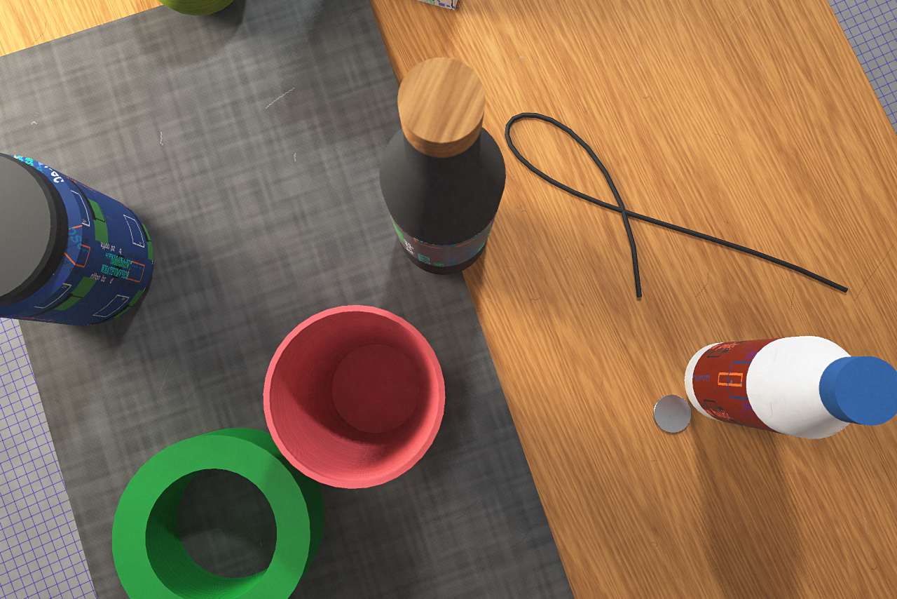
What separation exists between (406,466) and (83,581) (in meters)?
1.218

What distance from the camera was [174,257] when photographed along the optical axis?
0.463 m

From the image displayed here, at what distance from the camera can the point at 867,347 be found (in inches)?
18.19

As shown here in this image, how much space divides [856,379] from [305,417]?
275mm

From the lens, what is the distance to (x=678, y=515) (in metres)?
0.451

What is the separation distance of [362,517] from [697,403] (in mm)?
228

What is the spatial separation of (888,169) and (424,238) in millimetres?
346

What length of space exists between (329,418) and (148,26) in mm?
298

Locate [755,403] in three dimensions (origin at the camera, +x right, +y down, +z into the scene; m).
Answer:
(0.159, 0.054, 0.357)

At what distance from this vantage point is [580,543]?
449 millimetres

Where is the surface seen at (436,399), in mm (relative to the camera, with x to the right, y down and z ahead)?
(-6, 51, 353)

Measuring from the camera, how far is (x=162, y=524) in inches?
16.71

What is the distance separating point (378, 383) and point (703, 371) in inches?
8.08

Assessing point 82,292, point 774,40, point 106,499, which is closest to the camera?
point 82,292

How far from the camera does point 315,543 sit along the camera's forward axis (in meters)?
0.422

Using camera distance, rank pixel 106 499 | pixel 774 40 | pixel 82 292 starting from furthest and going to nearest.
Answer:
pixel 774 40 → pixel 106 499 → pixel 82 292

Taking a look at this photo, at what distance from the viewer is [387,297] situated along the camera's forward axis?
0.461 m

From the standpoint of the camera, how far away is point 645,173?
0.472 meters

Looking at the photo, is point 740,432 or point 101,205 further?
point 740,432

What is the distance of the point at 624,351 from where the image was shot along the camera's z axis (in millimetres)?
461

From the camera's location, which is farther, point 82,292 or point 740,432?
point 740,432

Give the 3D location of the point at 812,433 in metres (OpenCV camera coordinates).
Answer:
(0.178, 0.065, 0.339)
